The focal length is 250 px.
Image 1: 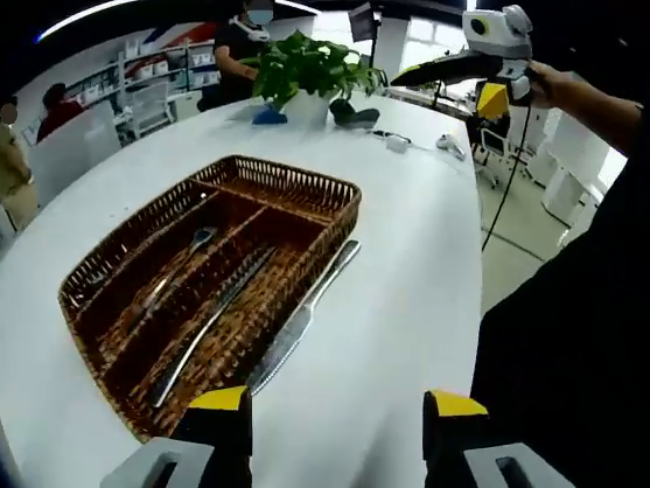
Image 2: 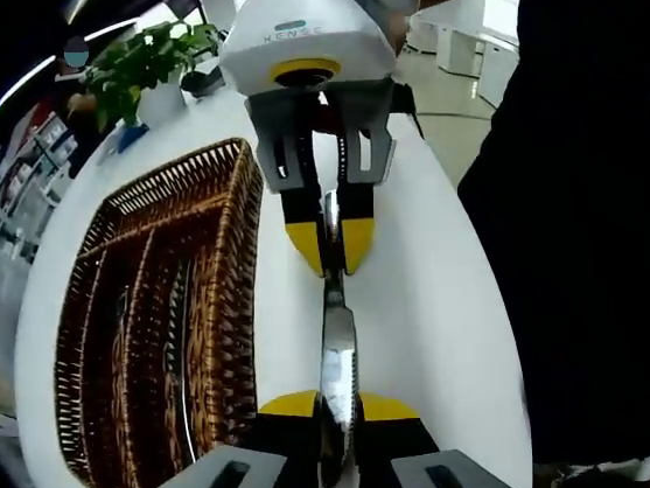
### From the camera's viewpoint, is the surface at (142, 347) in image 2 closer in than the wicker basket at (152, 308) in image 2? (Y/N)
Y

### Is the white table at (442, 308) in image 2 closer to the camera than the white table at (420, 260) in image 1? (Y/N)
Y

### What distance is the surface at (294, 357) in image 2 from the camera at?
0.152 m

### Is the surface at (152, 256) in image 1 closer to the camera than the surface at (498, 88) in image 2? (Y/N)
Y

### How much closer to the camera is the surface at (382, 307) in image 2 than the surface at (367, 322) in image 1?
0.063 m

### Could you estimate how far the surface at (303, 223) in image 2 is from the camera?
0.158 m

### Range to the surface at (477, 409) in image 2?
0.110 m

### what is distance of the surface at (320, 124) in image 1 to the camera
0.724 m

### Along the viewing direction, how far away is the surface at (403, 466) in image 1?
0.124 m

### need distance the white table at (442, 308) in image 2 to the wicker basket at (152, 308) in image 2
0.224 m

